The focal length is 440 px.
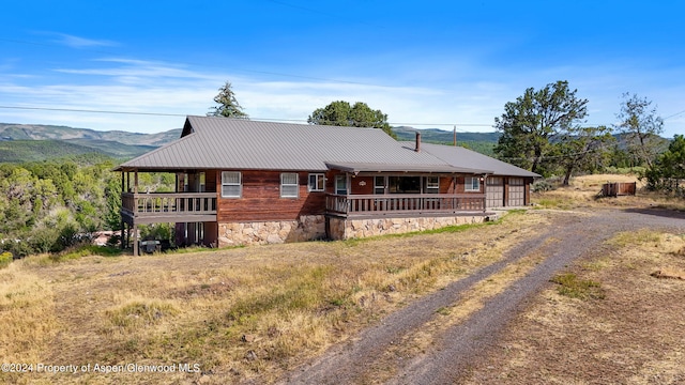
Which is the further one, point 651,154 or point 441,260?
point 651,154

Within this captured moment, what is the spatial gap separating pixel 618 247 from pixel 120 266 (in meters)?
18.5

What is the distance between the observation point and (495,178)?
106 feet

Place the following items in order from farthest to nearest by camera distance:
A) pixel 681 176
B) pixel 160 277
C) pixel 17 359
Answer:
1. pixel 681 176
2. pixel 160 277
3. pixel 17 359

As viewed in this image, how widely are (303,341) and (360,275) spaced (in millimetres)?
5131

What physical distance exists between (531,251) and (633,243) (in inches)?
170

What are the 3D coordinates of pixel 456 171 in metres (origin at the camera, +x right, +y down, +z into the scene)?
(6.39, -1.17, 24.53)

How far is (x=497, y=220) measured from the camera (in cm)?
2583

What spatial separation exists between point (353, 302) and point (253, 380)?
394 cm

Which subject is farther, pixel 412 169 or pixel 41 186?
pixel 41 186

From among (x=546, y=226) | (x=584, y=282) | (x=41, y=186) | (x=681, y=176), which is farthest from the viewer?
(x=41, y=186)

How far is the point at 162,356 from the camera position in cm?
824

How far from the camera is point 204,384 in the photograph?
7.11 meters

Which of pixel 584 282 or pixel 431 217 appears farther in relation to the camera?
pixel 431 217

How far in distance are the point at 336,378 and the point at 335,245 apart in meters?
13.2

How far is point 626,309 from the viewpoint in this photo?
986cm

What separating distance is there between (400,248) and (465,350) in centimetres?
1050

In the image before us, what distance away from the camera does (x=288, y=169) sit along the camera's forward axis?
21.9 metres

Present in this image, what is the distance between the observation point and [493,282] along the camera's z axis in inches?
477

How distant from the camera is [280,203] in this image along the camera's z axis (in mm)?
22312

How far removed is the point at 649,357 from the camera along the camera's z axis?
7547 millimetres

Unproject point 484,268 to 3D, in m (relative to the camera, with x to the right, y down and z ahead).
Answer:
(4.49, 2.42, 13.85)

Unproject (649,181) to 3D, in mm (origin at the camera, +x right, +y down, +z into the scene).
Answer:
(25252, -925, 36062)
